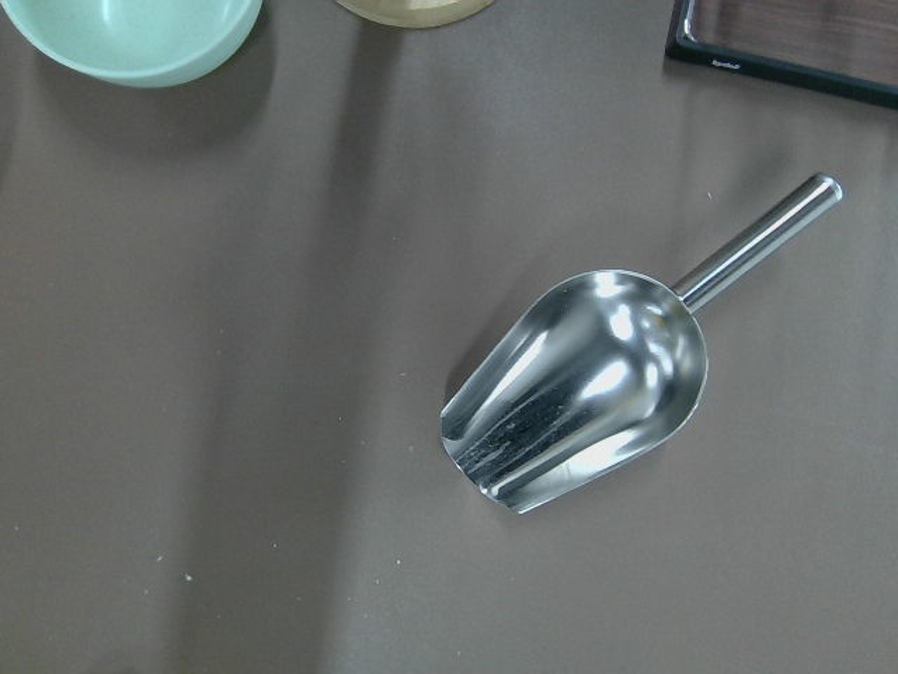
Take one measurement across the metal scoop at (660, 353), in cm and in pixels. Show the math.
Real span ~ 8.2 cm
Edges: (617, 270), (692, 413)
Span in the image = sqrt((692 - 617)**2 + (413 - 270)**2) = 161 px
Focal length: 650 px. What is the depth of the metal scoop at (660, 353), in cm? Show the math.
Distance from the camera = focal length * real span / span in the image = 650 * 8.2 / 161 = 33.1 cm
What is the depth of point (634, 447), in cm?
34.1
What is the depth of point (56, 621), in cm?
36.0
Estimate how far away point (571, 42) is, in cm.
37.3
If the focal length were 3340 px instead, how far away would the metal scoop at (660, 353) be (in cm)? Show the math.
Distance from the camera = focal length * real span / span in the image = 3340 * 8.2 / 161 = 170.1 cm
